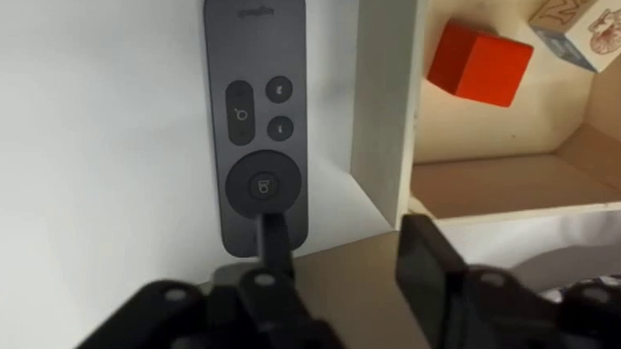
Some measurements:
Operator: is the red block @ [481, 64] thinner than 5cm across
a: Yes
b: No
Robot: a
Operator: What's the z-distance of the slim dark remote @ [256, 54] from the camera?
a: 27cm
b: 38cm
c: 19cm
Robot: a
Operator: What is the true 3D distance from the lettered cube @ [592, 21] to the red block @ [481, 64]?
a: 8cm
b: 5cm
Robot: b
